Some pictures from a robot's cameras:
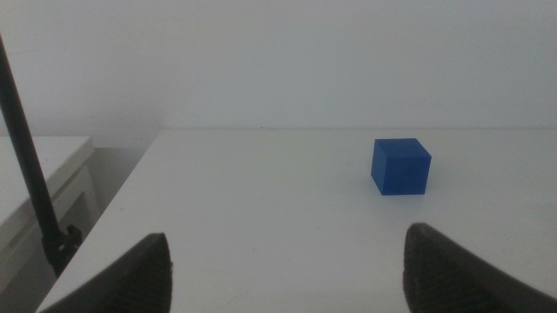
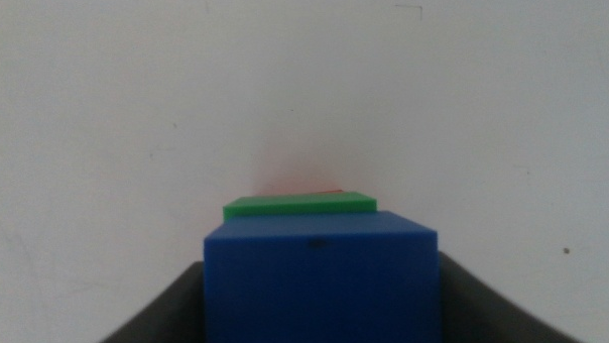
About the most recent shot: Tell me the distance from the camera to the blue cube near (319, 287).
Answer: 105 millimeters
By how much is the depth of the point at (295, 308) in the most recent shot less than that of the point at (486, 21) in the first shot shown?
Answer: 461 millimeters
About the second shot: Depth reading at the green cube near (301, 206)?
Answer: 201 millimeters
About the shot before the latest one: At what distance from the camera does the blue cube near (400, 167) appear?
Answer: 446 millimeters
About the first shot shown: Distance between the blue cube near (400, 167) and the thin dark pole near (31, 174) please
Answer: 407 millimeters
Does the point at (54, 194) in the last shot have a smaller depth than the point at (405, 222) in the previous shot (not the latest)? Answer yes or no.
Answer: yes
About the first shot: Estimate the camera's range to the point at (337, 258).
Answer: 373 millimeters
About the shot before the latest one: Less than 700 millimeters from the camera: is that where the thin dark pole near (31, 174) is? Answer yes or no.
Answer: yes
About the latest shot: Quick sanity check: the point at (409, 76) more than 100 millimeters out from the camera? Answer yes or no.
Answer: yes
